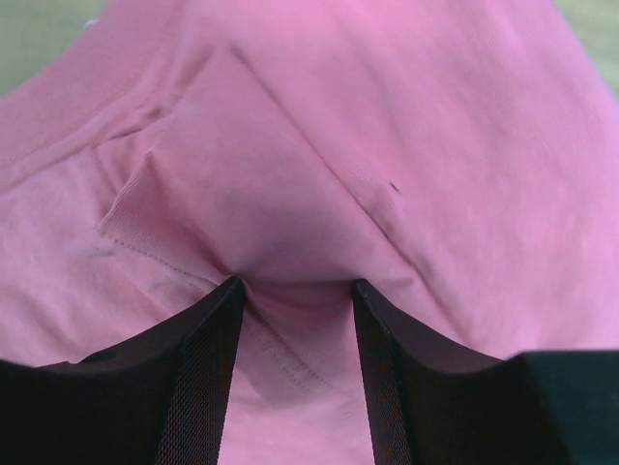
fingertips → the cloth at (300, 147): 5 centimeters
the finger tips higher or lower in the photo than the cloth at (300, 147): lower
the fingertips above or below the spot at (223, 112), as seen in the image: below
